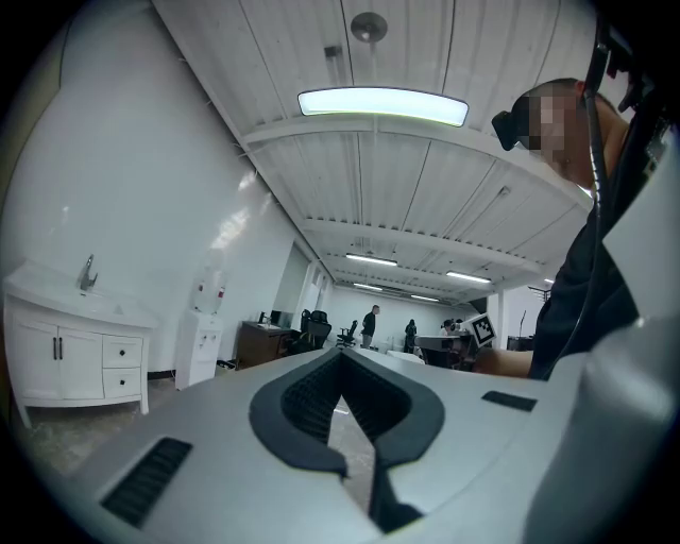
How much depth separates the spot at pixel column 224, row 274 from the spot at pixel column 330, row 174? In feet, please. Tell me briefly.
The spot at pixel column 330, row 174 sits 2.0 feet further back.
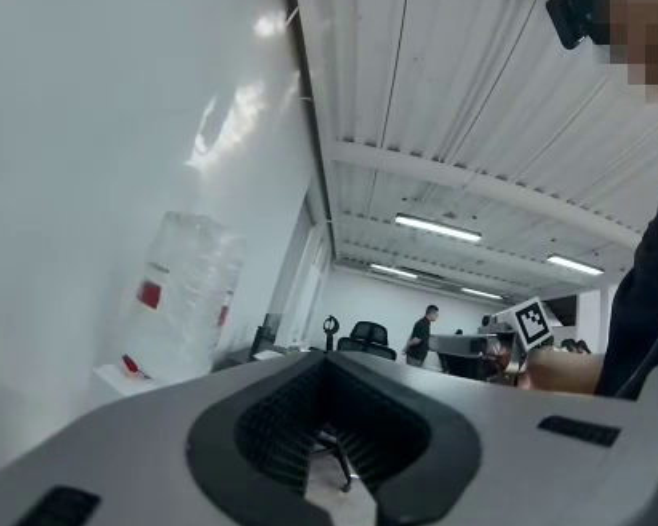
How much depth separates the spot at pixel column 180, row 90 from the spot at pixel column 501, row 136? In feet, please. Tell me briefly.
The spot at pixel column 501, row 136 sits 3.4 feet further back.
